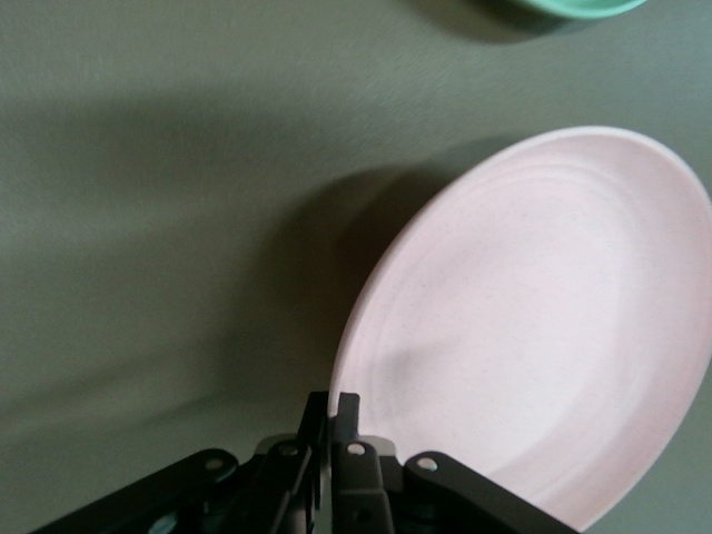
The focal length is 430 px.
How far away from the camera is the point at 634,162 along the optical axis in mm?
168

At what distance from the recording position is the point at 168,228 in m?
0.15

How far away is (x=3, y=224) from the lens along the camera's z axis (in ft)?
0.43

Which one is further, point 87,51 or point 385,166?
point 385,166

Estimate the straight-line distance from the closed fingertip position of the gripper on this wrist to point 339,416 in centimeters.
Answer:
2.9

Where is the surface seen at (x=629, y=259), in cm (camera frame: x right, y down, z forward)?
(12.5, -0.6, 19.8)

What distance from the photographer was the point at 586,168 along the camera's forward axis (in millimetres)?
169

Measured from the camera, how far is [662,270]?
0.648ft

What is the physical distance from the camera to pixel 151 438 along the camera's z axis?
164 mm

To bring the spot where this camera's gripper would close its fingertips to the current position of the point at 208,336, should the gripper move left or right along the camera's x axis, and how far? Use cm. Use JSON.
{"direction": "left", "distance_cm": 4.8}

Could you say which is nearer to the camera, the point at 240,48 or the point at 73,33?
the point at 73,33

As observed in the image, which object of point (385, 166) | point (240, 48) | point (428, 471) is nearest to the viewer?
point (428, 471)

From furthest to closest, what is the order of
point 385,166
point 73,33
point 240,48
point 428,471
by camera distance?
1. point 385,166
2. point 240,48
3. point 73,33
4. point 428,471

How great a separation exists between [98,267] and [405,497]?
4.74 inches

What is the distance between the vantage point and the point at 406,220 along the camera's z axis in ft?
0.64

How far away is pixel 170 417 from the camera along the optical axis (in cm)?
16.6

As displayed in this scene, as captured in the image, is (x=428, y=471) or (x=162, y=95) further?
(x=162, y=95)

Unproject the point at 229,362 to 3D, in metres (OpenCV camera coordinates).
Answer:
(-0.052, 0.036, 0.172)

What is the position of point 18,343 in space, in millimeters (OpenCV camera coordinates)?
(-110, 23, 138)

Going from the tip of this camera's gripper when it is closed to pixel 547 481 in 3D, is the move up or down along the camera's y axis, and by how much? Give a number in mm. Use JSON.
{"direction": "down", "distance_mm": 40}

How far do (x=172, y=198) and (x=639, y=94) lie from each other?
0.858ft

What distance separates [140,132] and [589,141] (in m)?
0.16

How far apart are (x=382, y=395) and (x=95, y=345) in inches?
4.15

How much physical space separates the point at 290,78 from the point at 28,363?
0.13 meters

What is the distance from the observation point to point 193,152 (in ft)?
0.49

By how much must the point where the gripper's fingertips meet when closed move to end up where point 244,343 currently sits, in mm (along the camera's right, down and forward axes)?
(-36, -34, 8)

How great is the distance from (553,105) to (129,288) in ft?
0.70
